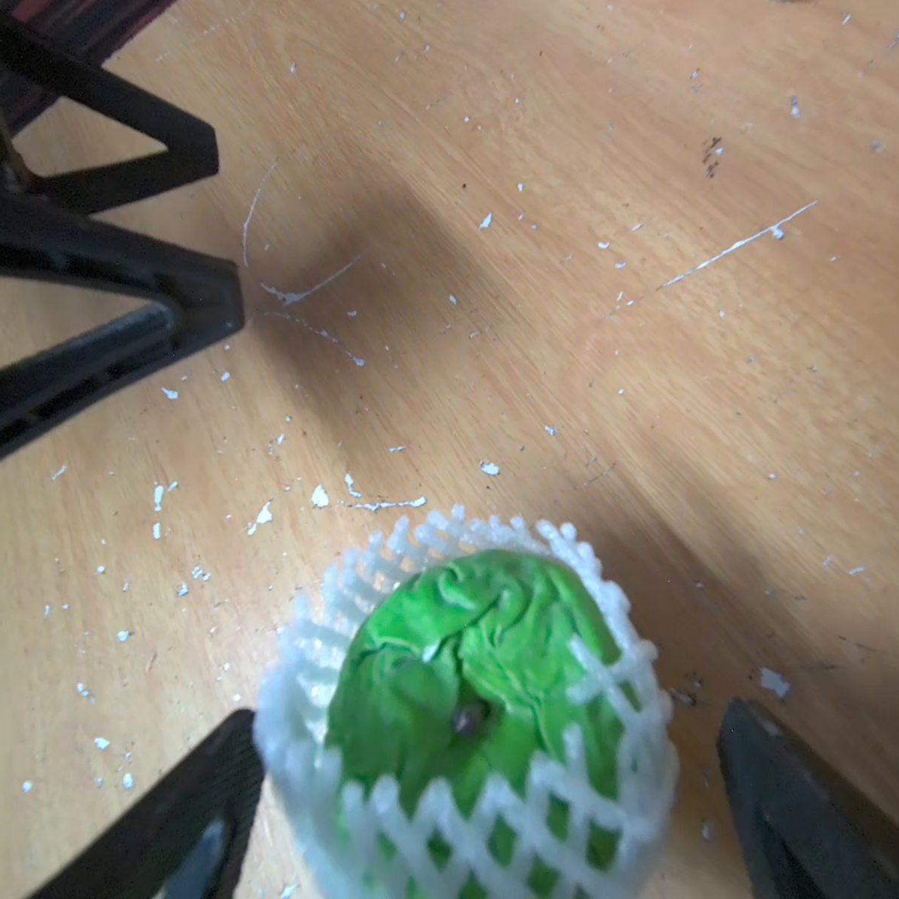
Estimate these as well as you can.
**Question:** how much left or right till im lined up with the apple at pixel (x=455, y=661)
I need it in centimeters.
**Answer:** 0.6 to the left

